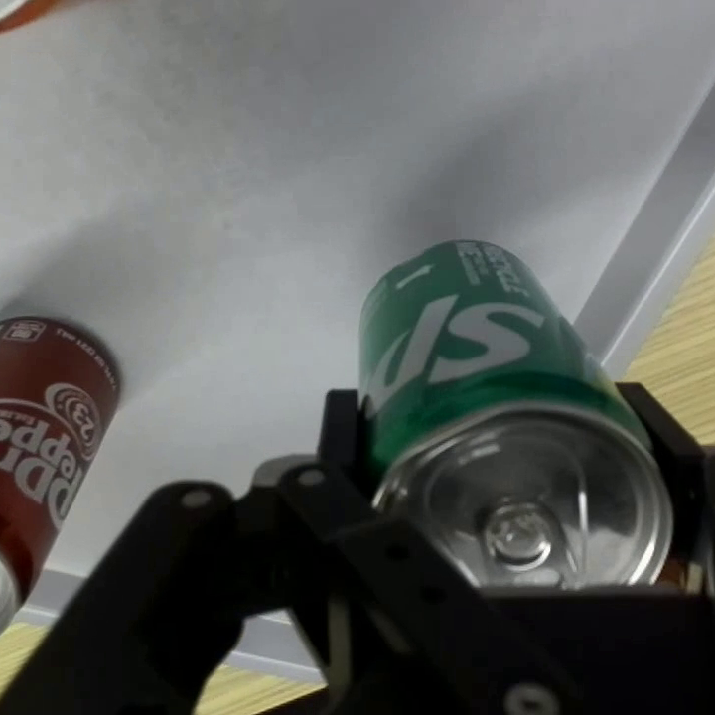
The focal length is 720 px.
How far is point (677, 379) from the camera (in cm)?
29.0
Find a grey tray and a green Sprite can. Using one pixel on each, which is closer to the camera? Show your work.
Grey tray: at (161, 167), depth ≈ 24.2 cm
Green Sprite can: at (509, 460), depth ≈ 13.2 cm
Comparison: 13.2 < 24.2
Closer: green Sprite can
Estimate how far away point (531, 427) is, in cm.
12.9
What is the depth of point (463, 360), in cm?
14.1
